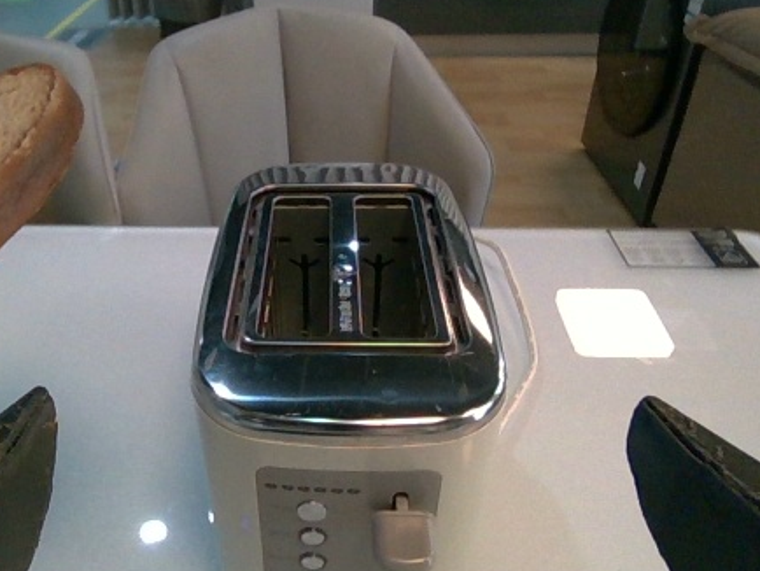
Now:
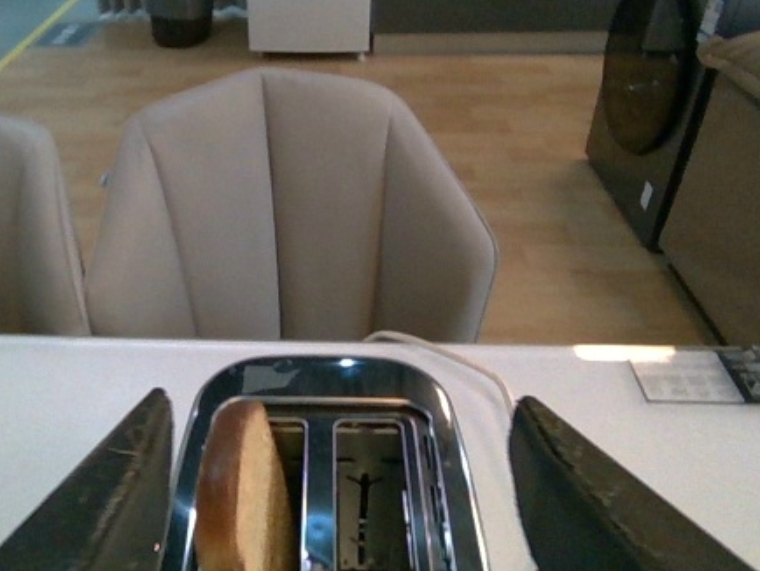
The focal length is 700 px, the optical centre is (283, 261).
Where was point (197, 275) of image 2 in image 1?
[217, 188]
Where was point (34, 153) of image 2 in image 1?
[72, 68]
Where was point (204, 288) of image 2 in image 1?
[224, 200]
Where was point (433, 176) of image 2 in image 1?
[434, 96]
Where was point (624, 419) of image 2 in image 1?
[608, 279]
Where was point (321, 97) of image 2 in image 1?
[331, 27]
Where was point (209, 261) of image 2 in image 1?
[229, 175]
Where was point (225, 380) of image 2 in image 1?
[259, 175]
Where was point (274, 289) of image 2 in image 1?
hidden
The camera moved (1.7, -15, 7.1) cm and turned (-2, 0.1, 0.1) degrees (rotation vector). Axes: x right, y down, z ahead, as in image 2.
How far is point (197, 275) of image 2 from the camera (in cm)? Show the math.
In image 1: (217, 188)
Lens distortion: small
Corrected for the turn = (217, 188) rotated by (2, -0.1, -0.1) degrees = (215, 163)
Parallax in y = 163 - 275 = -112 px
Pixels from centre = 163 - 261 = -98 px
Depth = (focal length * move down - pixels from centre * move ahead) / parallax = (700 * (-15) - (-98) * 7.1) / (-112) = (-10500 - (-695.8)) / (-112) = -9804.2 / (-112) = 87.5 cm
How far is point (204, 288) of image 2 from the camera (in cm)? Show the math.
In image 1: (224, 200)
Lens distortion: small
Corrected for the turn = (224, 200) rotated by (2, -0.1, -0.1) degrees = (222, 175)
Parallax in y = 175 - 288 = -113 px
Pixels from centre = 175 - 261 = -86 px
Depth = (focal length * move down - pixels from centre * move ahead) / parallax = (700 * (-15) - (-86) * 7.1) / (-113) = (-10500 - (-610.6)) / (-113) = -9889.4 / (-113) = 87.5 cm
